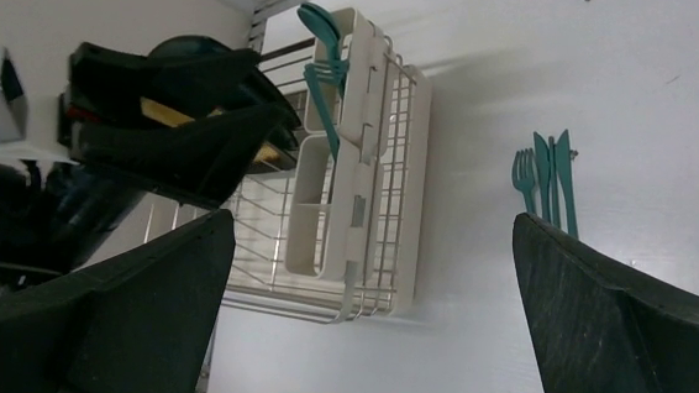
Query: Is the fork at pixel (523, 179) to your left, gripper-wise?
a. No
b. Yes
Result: a
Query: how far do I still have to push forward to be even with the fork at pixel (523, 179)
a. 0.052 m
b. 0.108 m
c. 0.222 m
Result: c
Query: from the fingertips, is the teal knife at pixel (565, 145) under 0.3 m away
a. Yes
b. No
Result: b
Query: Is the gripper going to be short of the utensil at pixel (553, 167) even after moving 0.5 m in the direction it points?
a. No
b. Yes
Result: a
